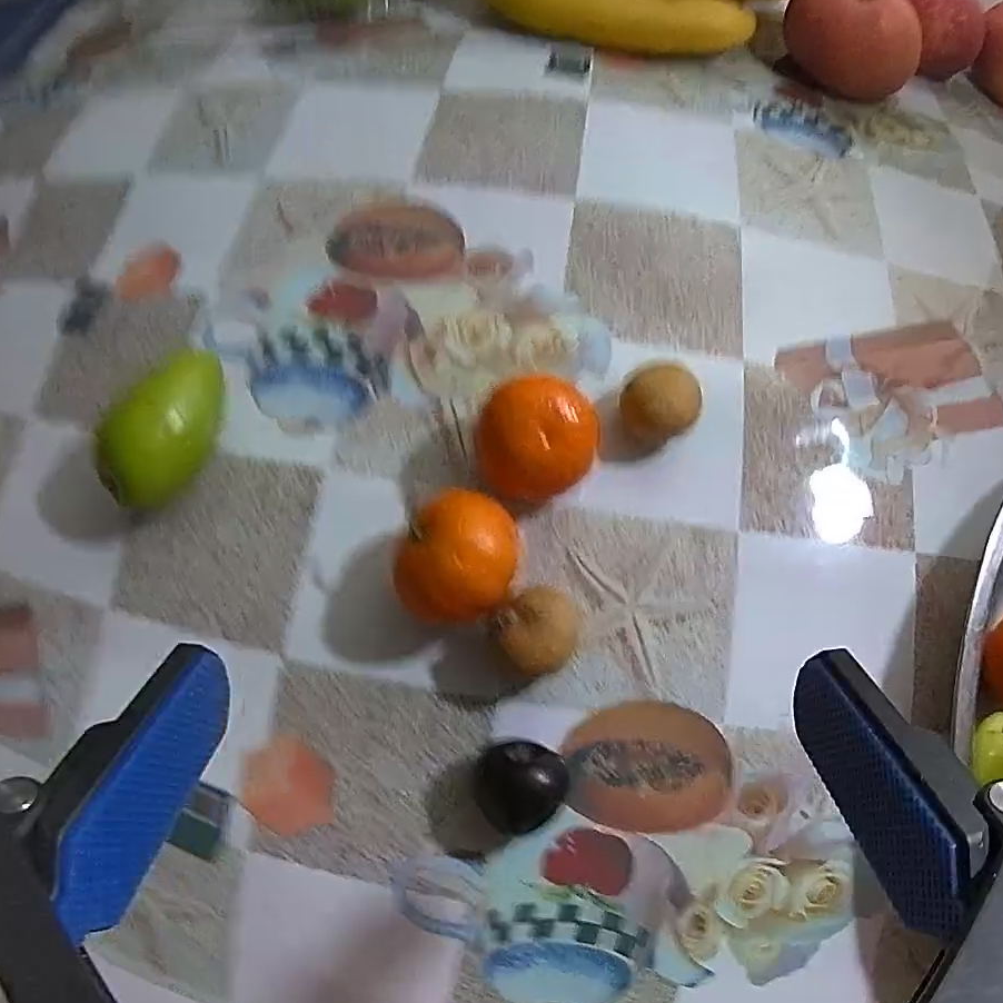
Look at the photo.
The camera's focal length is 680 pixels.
Of the two objects the green fruit at (157, 436) and the small brown fruit at (539, 622), which is shorter lengthwise in real life?
small brown fruit
Compared to the small brown fruit at (539, 622), does the green fruit at (157, 436) lie to the left or the right in this wrist-camera image?
left
To get the small brown fruit at (539, 622) onto the green fruit at (157, 436), is the required image direction down or up?
up
